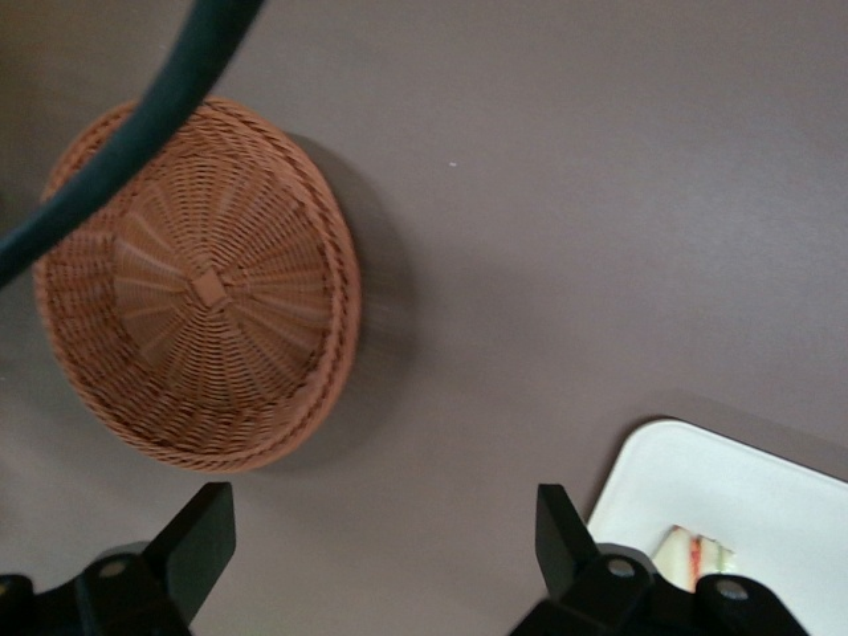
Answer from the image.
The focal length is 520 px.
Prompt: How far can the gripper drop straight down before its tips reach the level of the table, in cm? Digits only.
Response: 24

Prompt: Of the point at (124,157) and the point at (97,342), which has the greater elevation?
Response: point at (124,157)

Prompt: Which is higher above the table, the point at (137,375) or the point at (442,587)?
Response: point at (137,375)

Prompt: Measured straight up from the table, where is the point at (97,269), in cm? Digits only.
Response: 2

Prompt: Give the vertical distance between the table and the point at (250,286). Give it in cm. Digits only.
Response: 2

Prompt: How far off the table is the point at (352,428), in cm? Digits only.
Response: 0

